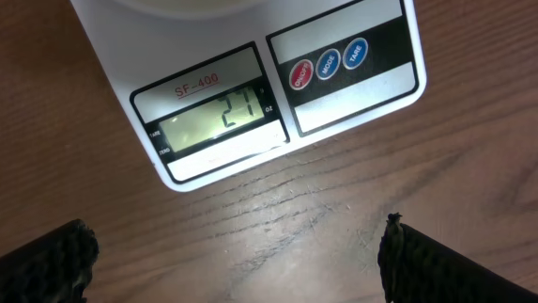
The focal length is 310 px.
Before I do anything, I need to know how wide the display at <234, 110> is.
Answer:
Approximately 1.8 cm.
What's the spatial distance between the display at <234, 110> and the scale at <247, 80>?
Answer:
Close to 1.7 cm.
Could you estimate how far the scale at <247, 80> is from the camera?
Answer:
The scale at <247, 80> sits about 15.2 cm away.
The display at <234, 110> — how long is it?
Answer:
around 5.1 cm
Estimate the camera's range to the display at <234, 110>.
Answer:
Roughly 15.7 cm.
